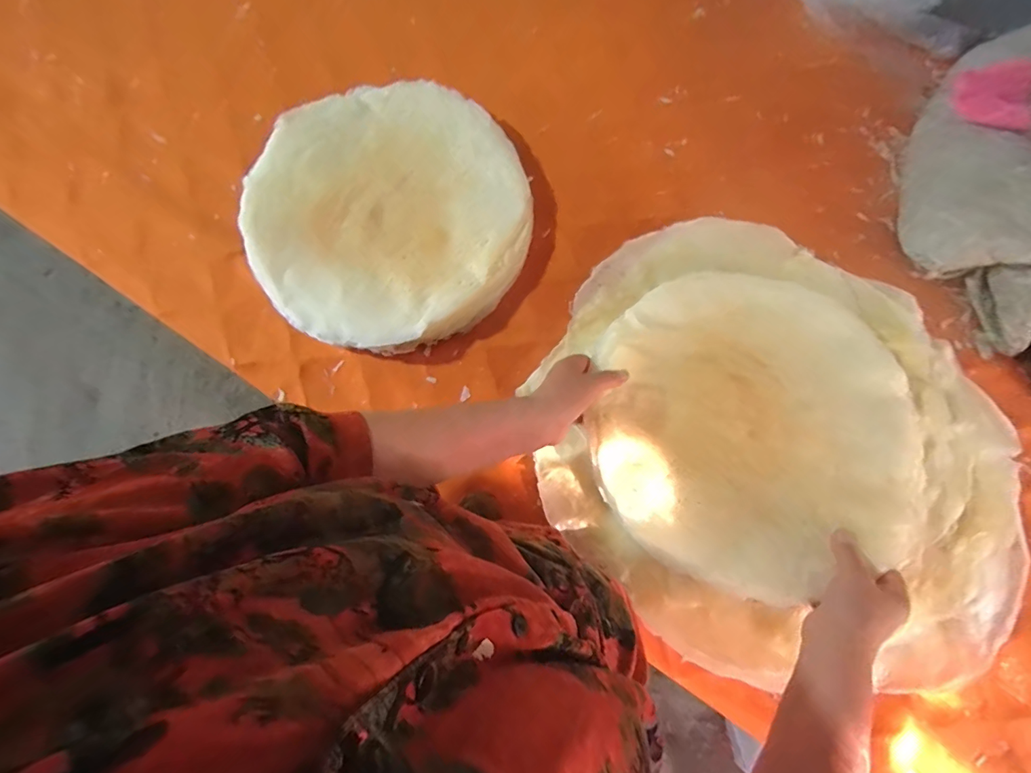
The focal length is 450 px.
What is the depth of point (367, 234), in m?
0.604
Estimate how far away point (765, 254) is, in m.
0.492
